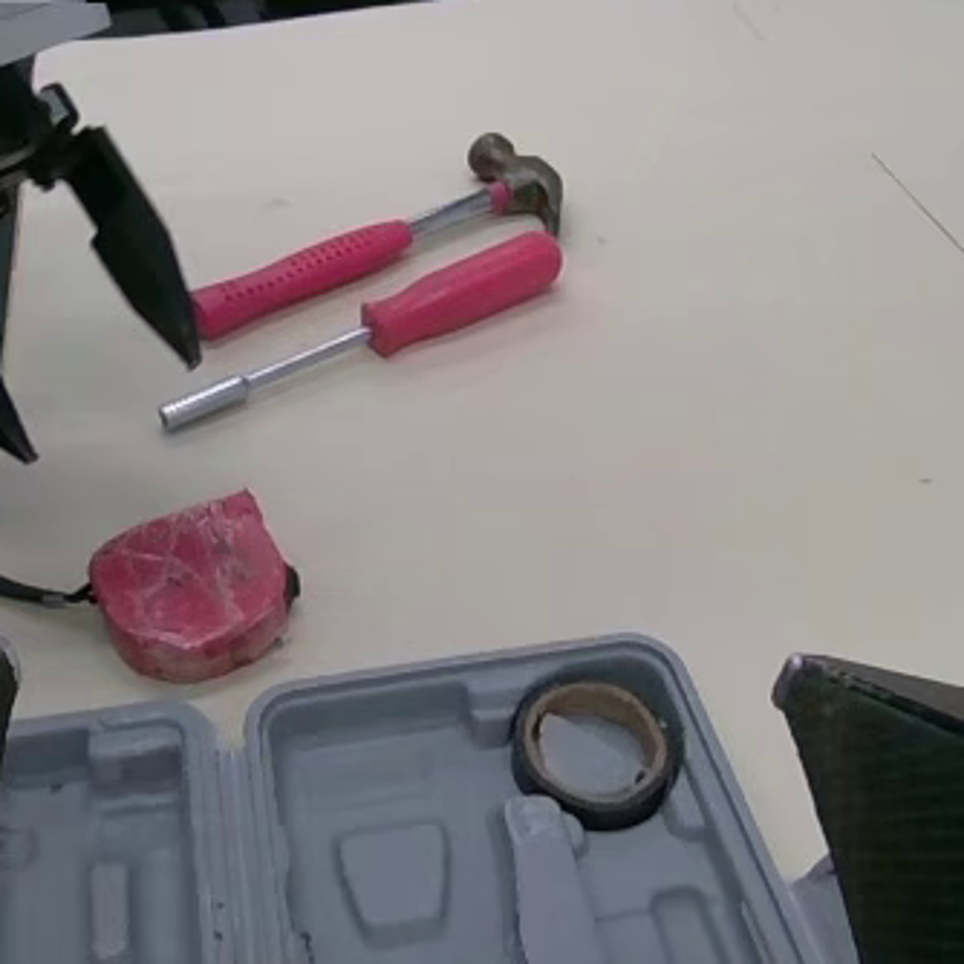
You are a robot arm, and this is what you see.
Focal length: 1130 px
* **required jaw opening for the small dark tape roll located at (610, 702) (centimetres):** 4
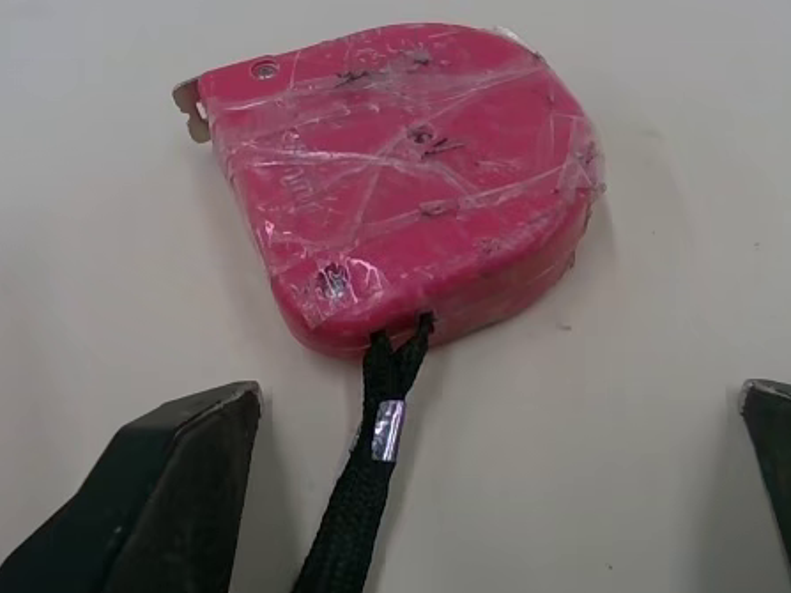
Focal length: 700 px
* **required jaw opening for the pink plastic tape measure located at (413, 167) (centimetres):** 5
